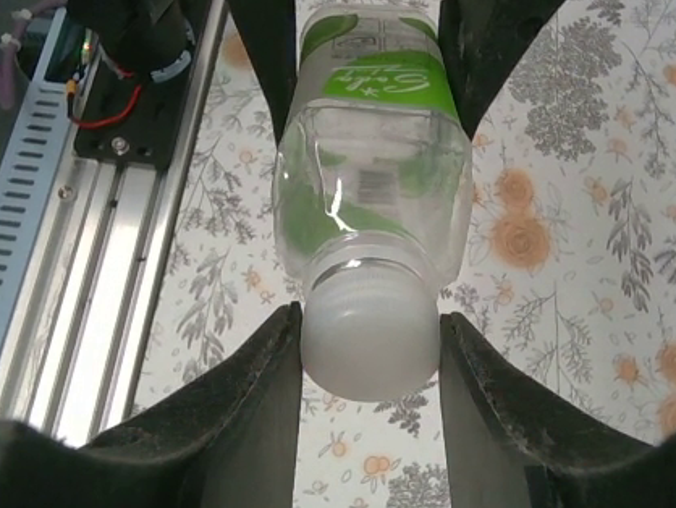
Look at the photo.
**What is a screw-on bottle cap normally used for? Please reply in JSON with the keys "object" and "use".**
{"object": "bottle cap", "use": "sealing a bottle so its contents don't spill"}

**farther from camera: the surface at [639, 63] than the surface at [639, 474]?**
yes

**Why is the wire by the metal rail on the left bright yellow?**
The wire looping over the black part by the rail is actually red, not bright yellow.

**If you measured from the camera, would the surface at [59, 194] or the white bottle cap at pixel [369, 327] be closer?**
the white bottle cap at pixel [369, 327]

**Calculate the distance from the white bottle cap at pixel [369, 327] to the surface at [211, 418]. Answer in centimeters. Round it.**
roughly 6 cm

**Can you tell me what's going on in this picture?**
Black gripper fingers are holding a clear plastic bottle with a green label and a white cap above a floral-patterned surface, with a metal rail and some wiring at the left.

